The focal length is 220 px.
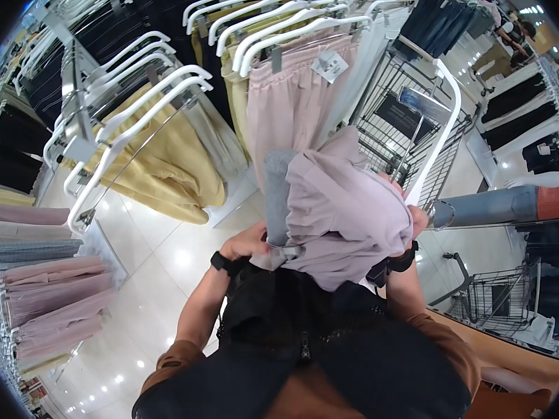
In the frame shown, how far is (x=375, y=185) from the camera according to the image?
0.206 meters

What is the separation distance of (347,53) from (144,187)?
0.691 m

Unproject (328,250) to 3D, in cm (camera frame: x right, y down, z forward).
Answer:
(6.7, 5.7, 29.0)

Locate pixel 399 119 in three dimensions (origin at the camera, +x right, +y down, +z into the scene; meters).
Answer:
(0.558, -0.421, 0.823)

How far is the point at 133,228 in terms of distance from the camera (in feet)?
4.706

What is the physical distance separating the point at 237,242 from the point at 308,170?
22.9 cm

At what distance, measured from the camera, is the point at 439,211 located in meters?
1.321

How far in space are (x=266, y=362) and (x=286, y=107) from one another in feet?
1.619

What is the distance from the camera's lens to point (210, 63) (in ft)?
1.455

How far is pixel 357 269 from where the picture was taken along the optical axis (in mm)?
279

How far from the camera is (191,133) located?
0.592 meters

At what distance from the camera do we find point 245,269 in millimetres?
618

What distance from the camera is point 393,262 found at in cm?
30.8

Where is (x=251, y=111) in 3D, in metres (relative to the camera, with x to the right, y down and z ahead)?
(-0.061, -0.208, 0.422)

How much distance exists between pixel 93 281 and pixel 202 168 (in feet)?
5.144

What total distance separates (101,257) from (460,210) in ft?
9.662

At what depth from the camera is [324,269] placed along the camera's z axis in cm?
32.0

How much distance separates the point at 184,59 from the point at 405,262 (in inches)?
29.93
